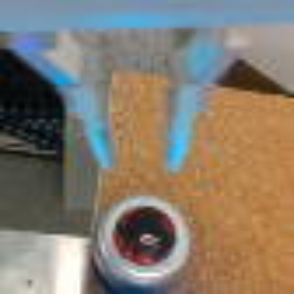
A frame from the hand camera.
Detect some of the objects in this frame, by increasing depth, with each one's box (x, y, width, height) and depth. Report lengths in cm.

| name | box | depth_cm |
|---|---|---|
| silver cylindrical container | [94, 196, 95, 94] | 24.3 |
| black keyboard | [0, 49, 63, 105] | 180.5 |

